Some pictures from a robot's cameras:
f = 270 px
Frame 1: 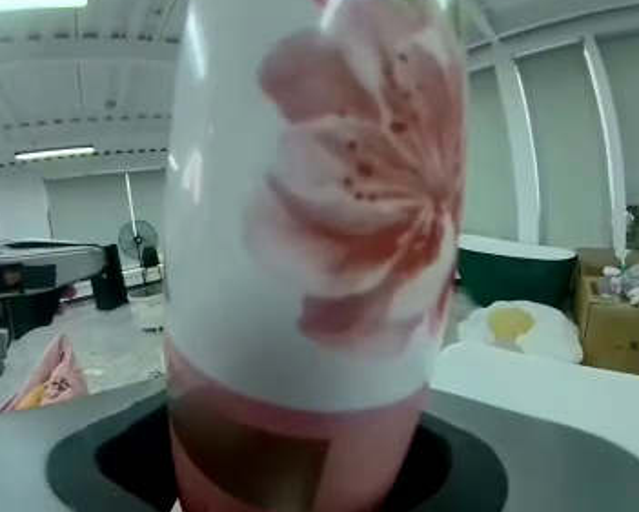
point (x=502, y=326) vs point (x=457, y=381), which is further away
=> Point (x=502, y=326)
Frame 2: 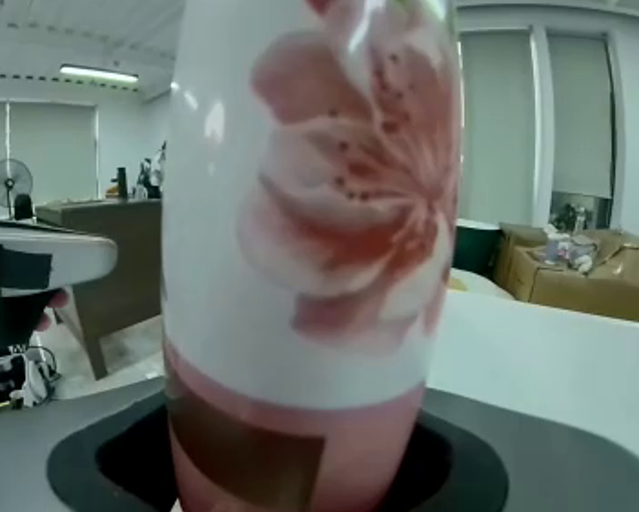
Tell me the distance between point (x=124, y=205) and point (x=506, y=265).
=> 2.34 m
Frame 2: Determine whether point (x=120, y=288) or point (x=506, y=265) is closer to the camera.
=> Point (x=120, y=288)
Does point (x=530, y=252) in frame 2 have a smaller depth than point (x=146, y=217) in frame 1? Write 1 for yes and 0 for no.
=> 1
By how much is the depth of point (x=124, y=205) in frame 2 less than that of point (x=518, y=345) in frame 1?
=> 0.57 m
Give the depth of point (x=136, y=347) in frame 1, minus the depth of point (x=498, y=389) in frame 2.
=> 1.79 m
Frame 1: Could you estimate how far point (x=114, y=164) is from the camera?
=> 4.32 m
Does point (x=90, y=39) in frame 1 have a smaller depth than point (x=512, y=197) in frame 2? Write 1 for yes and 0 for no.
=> 1
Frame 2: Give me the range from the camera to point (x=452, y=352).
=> 0.59 m
